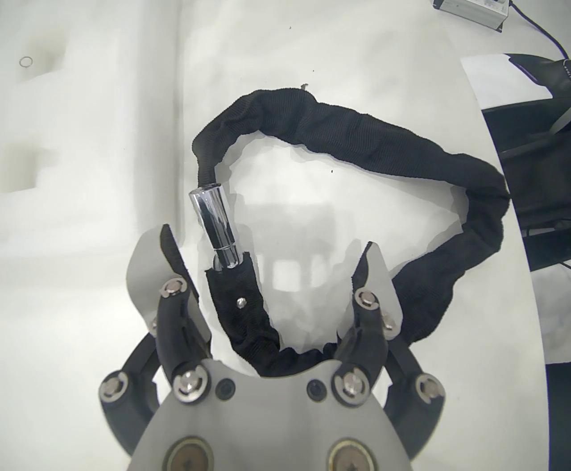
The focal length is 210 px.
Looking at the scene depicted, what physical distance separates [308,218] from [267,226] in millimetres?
30

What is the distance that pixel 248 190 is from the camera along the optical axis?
0.513 feet

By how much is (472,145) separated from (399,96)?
63mm

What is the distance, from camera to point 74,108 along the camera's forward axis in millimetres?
133

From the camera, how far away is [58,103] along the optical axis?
0.445 ft

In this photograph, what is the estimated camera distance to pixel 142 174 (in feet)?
0.399

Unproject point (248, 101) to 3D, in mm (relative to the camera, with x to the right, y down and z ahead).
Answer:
(-16, -88, 133)

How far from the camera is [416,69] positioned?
0.151 m

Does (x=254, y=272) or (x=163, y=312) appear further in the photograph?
(x=254, y=272)

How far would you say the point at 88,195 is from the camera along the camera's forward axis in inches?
4.90

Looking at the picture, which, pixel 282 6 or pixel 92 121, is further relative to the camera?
pixel 282 6

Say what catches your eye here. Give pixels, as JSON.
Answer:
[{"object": "small grey box", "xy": [473, 5]}]

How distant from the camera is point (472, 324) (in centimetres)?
13.5

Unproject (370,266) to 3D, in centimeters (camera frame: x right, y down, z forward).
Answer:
(4.5, 1.2, 9.9)

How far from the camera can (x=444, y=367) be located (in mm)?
134

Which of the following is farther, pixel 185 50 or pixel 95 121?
pixel 185 50

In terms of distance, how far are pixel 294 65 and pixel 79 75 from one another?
15.5 centimetres

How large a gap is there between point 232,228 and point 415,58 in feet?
0.623
